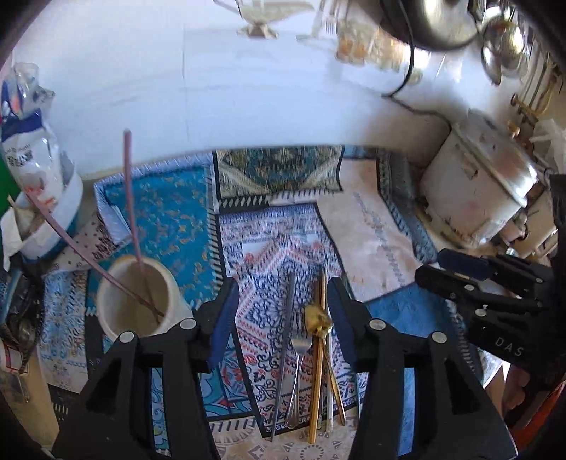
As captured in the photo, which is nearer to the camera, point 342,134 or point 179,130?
point 179,130

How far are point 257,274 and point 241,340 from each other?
9.3cm

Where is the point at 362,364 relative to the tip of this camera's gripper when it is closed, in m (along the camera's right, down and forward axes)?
(0.029, 0.015, -0.067)

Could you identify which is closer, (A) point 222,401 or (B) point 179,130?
(A) point 222,401

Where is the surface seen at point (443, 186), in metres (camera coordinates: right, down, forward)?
(0.343, -0.088, 0.368)

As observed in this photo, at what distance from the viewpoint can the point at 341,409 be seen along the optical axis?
0.641ft

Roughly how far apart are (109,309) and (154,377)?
10.7cm

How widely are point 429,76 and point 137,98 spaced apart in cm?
51.2

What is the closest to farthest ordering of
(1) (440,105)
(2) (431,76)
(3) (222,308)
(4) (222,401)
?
1. (3) (222,308)
2. (4) (222,401)
3. (2) (431,76)
4. (1) (440,105)

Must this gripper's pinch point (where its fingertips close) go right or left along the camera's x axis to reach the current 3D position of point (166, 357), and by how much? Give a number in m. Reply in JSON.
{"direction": "left", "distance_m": 0.040}

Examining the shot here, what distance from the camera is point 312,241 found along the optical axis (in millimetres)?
339

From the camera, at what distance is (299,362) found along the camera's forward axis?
0.23 meters

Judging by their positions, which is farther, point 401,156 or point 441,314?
point 401,156

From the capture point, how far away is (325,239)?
344 mm

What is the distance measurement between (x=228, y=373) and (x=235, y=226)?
213 mm

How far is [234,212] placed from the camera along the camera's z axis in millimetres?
346

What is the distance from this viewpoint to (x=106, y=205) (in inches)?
10.86

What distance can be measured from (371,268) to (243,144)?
0.978 feet

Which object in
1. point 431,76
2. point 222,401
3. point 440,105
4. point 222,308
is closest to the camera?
point 222,308

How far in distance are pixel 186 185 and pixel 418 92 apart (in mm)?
484

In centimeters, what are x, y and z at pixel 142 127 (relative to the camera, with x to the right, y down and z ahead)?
(-22.5, -16.0, 26.7)

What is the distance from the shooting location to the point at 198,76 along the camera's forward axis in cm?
23.3

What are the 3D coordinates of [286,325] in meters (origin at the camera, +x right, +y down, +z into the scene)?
(0.004, 0.125, 0.258)

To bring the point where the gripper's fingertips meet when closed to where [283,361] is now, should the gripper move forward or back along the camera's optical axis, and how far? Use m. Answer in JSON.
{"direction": "forward", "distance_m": 0.098}

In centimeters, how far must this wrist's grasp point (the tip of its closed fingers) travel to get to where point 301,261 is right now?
18.8

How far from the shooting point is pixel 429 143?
1.392 ft

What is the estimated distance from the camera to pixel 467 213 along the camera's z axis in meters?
0.32
